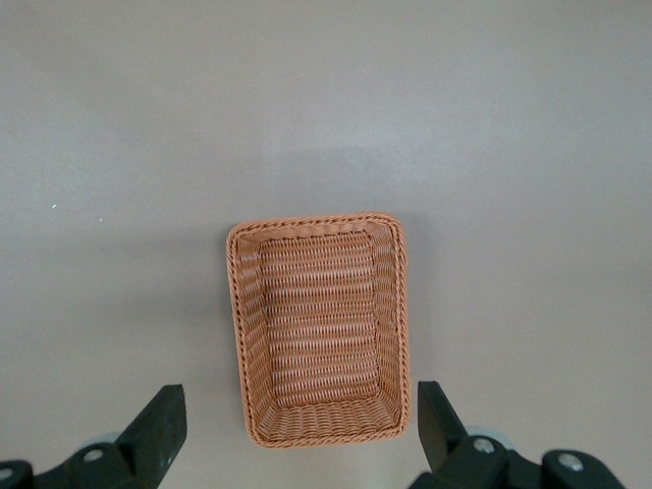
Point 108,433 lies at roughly 63.4cm from the camera.
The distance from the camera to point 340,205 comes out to 59.3cm.
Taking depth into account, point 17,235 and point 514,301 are 77.0cm apart.
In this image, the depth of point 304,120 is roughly 57.3cm.
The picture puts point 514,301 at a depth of 61.9cm.
